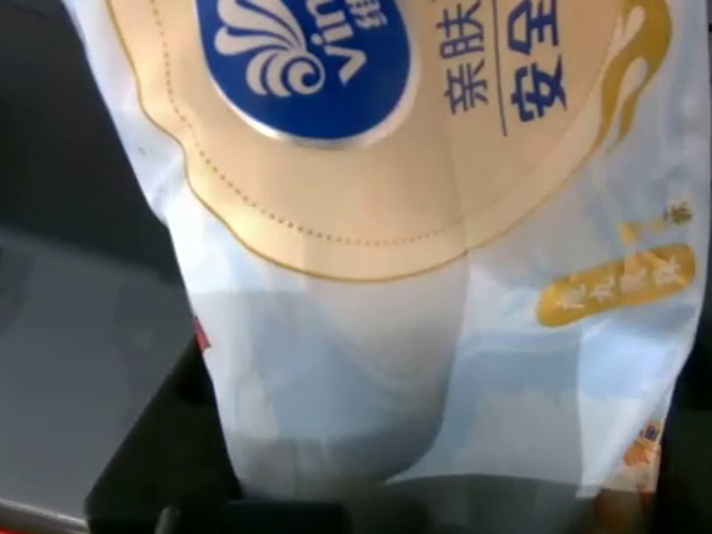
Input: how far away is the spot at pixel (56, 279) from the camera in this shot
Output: 319 millimeters.
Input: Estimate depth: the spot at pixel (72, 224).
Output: 334 millimeters.
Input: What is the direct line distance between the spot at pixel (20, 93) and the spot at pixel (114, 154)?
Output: 73 millimeters.
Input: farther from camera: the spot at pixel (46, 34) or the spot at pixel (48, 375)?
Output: The spot at pixel (46, 34).
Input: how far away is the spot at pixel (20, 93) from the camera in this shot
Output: 362 millimeters.
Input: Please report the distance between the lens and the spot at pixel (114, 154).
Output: 356 millimeters.
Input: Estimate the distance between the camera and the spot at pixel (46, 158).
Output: 348 millimeters.
